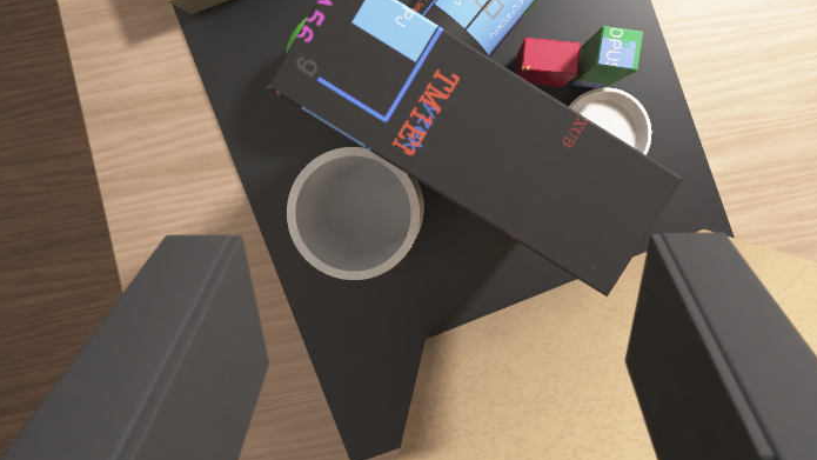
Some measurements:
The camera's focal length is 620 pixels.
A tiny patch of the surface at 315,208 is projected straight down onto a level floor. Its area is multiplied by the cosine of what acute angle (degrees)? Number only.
87

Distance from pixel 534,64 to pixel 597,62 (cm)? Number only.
4

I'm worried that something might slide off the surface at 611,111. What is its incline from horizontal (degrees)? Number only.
0

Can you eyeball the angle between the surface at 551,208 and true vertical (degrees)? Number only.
90

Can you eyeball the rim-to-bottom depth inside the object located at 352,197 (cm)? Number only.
6

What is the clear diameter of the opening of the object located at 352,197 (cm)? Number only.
6

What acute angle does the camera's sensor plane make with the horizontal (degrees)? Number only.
8

